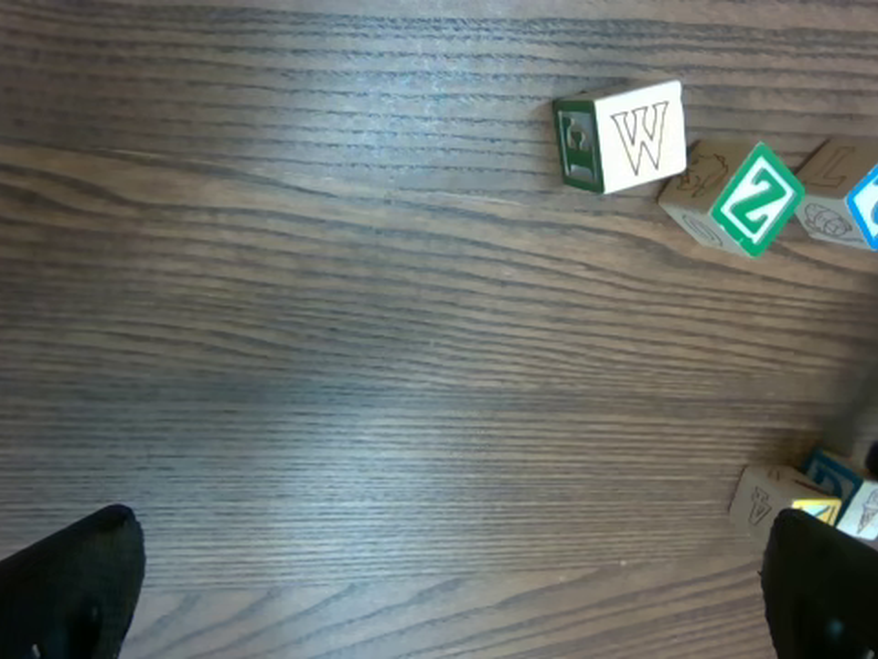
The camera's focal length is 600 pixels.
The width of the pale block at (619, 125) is 4.1 centimeters.
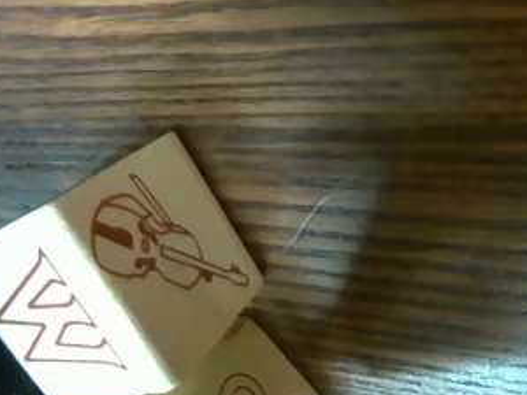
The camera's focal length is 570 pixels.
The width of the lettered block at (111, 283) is 3.8 centimeters.
